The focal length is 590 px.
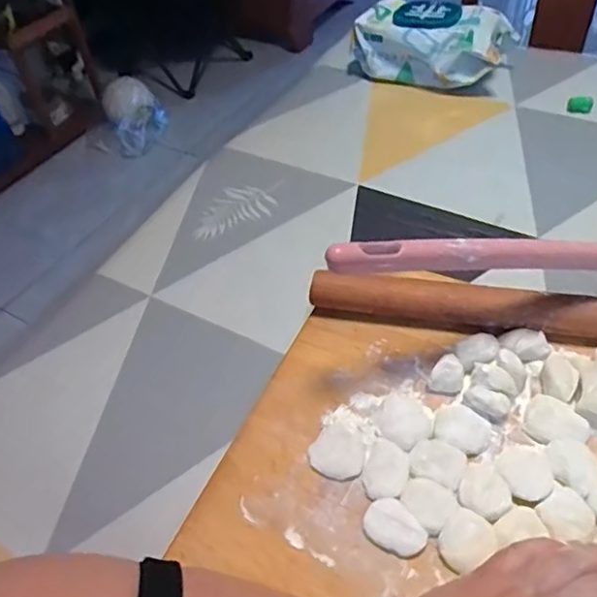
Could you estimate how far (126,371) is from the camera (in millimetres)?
481

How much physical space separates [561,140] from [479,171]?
10.9cm

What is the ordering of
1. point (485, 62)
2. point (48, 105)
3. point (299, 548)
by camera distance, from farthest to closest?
point (48, 105) > point (485, 62) > point (299, 548)

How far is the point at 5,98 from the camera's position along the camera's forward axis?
1.934 m

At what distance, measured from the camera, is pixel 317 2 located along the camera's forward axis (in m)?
2.526

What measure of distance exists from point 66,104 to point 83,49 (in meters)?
0.285

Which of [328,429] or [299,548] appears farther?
[328,429]

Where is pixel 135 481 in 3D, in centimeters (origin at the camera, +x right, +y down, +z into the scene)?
(-12.4, 13.8, 44.3)

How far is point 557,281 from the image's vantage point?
0.521 meters

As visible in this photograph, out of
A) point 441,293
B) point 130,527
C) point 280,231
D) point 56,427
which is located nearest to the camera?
point 130,527

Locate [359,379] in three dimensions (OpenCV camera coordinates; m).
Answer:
(0.045, 0.061, 0.443)

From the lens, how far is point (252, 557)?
0.362 meters

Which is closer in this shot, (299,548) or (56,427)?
(299,548)

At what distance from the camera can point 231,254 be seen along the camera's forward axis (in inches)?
22.63

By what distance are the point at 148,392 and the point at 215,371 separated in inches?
2.20

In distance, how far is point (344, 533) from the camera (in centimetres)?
36.6

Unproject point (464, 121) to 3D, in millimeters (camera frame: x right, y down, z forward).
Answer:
(200, -213, 726)

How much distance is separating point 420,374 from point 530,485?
10.9 centimetres

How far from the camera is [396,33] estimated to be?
0.745 meters

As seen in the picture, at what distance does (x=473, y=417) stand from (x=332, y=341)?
12.2cm

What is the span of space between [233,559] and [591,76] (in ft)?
2.351

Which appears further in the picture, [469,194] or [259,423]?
[469,194]

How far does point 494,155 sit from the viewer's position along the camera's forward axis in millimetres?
657
